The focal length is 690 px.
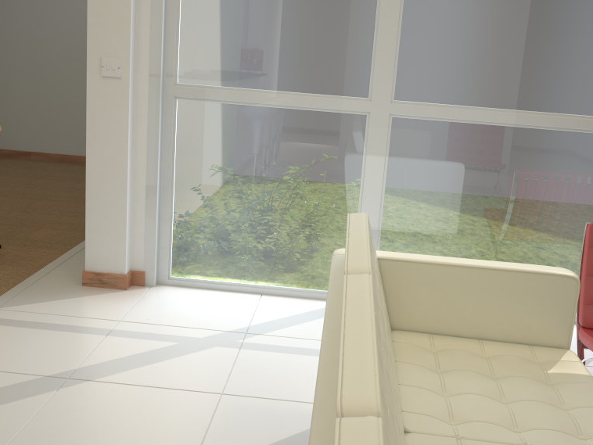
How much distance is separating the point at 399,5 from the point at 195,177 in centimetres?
159

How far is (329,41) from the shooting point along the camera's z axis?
4026mm

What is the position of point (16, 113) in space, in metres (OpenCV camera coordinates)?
(-3.40, -1.33, 8.45)

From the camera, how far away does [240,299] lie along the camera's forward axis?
4280mm

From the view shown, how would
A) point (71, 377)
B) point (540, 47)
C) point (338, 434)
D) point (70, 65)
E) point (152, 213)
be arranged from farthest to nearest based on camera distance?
point (70, 65) → point (152, 213) → point (540, 47) → point (71, 377) → point (338, 434)

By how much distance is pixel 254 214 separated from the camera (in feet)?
14.1

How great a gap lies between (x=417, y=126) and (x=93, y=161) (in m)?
1.94

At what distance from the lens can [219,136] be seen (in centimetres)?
421

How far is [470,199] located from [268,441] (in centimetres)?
208

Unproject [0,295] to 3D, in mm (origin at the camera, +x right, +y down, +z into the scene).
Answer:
(-1732, 424, 4102)

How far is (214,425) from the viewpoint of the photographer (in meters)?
2.85

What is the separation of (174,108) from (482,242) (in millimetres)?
2044

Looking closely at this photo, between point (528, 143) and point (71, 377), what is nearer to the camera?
point (71, 377)

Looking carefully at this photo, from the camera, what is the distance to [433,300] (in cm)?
275

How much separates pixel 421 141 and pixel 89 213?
6.72ft

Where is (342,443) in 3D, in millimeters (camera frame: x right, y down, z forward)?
(71, 339, 1075)

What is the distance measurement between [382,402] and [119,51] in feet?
10.7

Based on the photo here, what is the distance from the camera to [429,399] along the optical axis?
223 cm

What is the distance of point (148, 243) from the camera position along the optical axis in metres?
4.34

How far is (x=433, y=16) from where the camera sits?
12.9 ft

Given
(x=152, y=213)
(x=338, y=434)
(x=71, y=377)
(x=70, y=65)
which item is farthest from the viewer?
(x=70, y=65)
